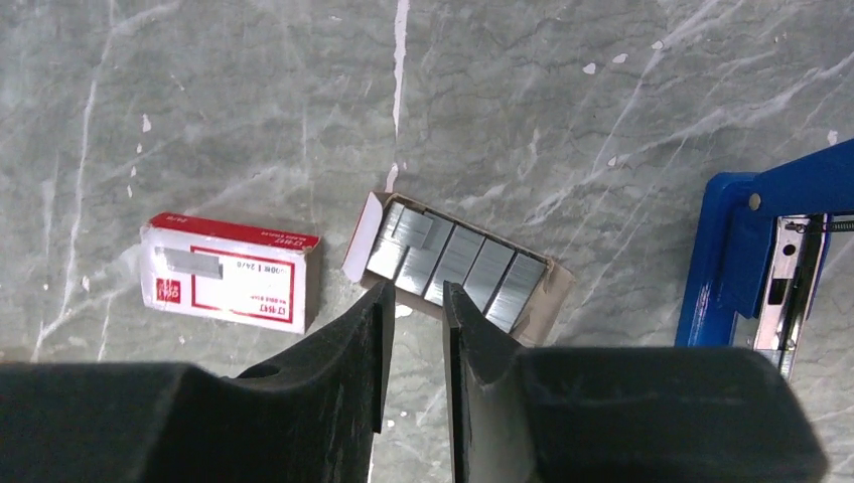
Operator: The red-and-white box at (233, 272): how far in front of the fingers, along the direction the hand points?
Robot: 2.0 centimeters.
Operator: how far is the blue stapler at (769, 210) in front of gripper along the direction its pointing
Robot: 1.6 centimeters.
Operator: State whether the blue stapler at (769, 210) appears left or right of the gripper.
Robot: Right.
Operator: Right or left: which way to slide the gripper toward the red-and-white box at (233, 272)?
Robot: Left.
